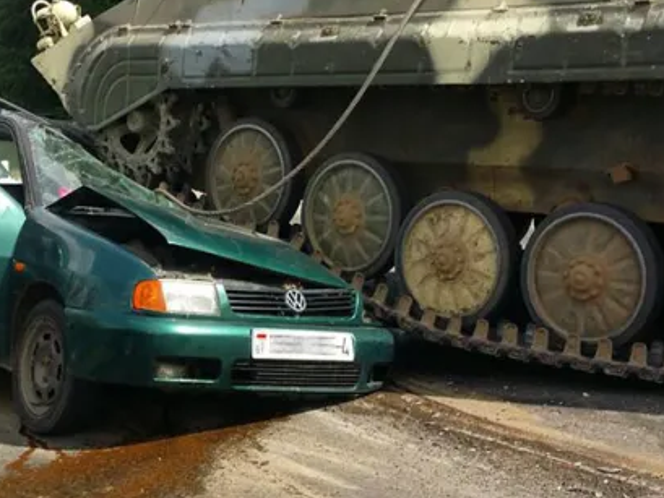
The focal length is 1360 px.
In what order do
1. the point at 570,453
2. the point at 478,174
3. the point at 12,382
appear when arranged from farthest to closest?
the point at 478,174 → the point at 12,382 → the point at 570,453

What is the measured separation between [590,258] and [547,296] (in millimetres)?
342

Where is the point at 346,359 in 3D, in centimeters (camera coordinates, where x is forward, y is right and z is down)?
(674, 7, 54)

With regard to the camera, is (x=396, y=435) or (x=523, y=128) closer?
(x=396, y=435)

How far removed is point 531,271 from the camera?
8240 mm

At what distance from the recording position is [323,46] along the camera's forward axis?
899 cm

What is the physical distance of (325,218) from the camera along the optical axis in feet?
30.9

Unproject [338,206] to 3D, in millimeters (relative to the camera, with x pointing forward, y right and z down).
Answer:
(9357, 43, -289)

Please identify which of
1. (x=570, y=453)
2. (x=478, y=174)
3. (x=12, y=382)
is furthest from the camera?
(x=478, y=174)

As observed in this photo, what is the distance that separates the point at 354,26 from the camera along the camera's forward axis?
8.96 meters

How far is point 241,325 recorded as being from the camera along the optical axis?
20.9 feet

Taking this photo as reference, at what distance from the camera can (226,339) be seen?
6262 mm

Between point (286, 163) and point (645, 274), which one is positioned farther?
point (286, 163)

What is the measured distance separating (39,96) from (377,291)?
25751mm

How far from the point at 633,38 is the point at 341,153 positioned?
8.33 ft

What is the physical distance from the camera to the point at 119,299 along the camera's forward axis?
245 inches

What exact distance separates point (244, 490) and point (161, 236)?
180 centimetres

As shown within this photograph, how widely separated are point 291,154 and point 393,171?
3.03ft

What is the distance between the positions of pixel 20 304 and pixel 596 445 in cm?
291

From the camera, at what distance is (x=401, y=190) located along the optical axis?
912 centimetres

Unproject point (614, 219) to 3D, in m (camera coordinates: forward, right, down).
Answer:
(7.96, 1.61, -0.17)

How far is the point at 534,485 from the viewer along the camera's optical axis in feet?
18.4

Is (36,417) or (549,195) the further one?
(549,195)
